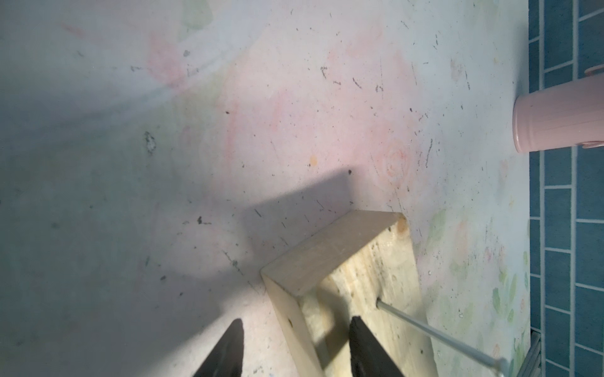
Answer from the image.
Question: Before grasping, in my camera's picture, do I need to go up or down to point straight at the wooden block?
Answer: up

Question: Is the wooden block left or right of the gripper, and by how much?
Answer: 26 millimeters right

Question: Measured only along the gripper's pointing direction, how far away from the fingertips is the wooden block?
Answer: approx. 10 millimeters

